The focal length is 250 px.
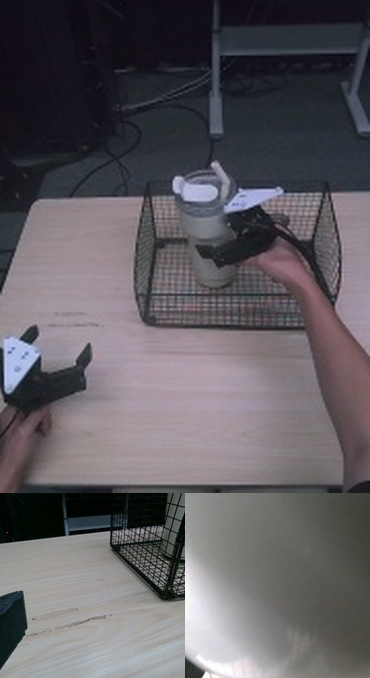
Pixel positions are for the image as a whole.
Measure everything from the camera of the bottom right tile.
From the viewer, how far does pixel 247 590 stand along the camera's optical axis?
0.183ft

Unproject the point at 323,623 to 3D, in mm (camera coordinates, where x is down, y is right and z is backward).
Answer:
(9, 10, -55)

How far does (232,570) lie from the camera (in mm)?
56

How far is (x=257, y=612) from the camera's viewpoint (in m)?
0.057

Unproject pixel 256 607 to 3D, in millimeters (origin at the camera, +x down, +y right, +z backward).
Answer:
(5, -5, -56)

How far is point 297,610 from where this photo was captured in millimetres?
55

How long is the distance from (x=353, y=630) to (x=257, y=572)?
0.083 feet

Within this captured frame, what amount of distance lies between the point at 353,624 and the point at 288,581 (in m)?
0.018

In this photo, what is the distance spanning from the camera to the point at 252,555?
5.4 cm

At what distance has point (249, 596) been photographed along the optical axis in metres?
0.056

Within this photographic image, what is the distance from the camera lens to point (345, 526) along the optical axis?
5.2 centimetres

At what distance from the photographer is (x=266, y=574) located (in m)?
0.055

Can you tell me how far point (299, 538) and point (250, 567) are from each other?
1.2 centimetres

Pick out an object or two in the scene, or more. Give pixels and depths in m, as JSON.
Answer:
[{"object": "curved cream wall", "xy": [346, 573], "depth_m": 0.052}]
